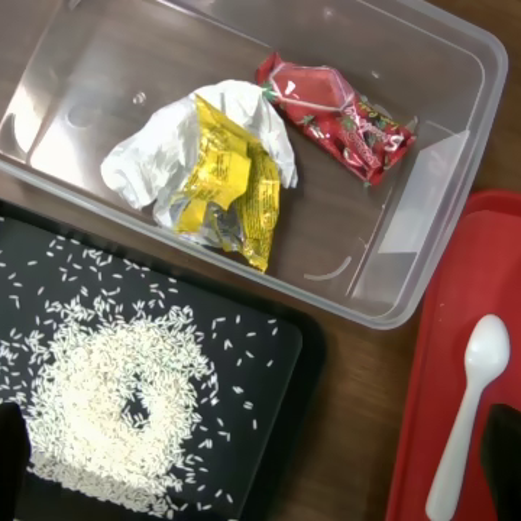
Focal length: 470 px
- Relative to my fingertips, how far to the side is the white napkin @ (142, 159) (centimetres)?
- 7.9 cm to the left
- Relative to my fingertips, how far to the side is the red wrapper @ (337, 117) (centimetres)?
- 5.7 cm to the right
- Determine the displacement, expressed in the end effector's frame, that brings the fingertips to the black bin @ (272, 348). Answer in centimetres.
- 1.1 cm to the right, 13.8 cm down, 21.2 cm forward
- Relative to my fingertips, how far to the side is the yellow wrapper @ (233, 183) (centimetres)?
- 1.6 cm to the left
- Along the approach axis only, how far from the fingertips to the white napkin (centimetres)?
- approx. 24.5 cm
